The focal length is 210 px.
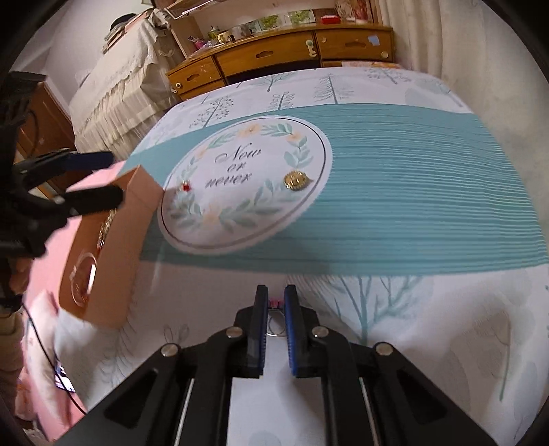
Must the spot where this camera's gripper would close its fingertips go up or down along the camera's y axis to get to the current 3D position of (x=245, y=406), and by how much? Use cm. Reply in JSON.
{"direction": "down", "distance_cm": 7.2}

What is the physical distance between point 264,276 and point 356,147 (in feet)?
0.484

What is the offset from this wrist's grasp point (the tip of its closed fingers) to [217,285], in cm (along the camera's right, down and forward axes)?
(-4.5, 0.0, 2.0)

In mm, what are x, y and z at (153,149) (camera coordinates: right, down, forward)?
(-232, -167, 326)

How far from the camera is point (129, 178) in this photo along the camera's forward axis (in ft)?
0.685

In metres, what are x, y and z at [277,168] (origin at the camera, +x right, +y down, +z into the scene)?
(0.002, -0.065, 0.193)

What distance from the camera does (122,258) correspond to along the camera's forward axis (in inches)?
6.54

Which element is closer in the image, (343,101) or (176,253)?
(176,253)

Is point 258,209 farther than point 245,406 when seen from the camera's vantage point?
Yes

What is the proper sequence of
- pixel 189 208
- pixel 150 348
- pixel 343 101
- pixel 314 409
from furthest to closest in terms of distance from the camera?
pixel 343 101, pixel 189 208, pixel 150 348, pixel 314 409

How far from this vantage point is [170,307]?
5.94 inches

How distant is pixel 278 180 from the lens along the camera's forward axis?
0.605 ft

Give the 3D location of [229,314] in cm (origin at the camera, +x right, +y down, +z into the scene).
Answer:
(-3.2, 5.4, 13.6)

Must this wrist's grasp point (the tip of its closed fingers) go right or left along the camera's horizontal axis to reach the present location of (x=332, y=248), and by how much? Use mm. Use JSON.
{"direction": "right", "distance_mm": 38}

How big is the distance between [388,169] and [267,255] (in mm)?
127

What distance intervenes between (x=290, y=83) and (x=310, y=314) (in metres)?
0.377

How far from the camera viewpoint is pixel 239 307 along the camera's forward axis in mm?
137

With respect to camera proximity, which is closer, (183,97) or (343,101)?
(343,101)

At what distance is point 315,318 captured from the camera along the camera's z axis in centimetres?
9.2

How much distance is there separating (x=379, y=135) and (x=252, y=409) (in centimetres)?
26.3

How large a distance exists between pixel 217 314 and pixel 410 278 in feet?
0.438

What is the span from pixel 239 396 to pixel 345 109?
1.017 feet

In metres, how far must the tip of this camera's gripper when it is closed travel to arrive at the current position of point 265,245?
0.040

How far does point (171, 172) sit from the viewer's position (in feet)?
0.829

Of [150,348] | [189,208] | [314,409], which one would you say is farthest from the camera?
[189,208]

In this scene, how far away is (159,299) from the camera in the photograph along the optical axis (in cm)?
15.8

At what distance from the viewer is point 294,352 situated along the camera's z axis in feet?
0.238
